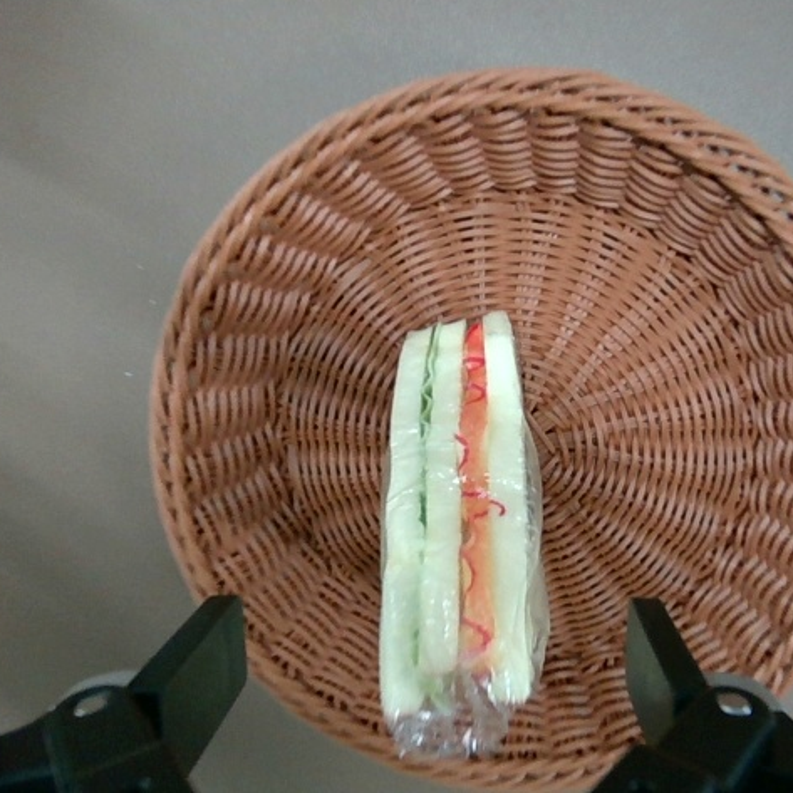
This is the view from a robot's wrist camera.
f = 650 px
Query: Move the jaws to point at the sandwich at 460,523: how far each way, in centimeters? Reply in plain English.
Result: 0.3 centimeters to the right and 0.1 centimeters up, then it's aligned.
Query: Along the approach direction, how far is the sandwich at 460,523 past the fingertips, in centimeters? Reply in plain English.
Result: 5.6 centimeters forward.
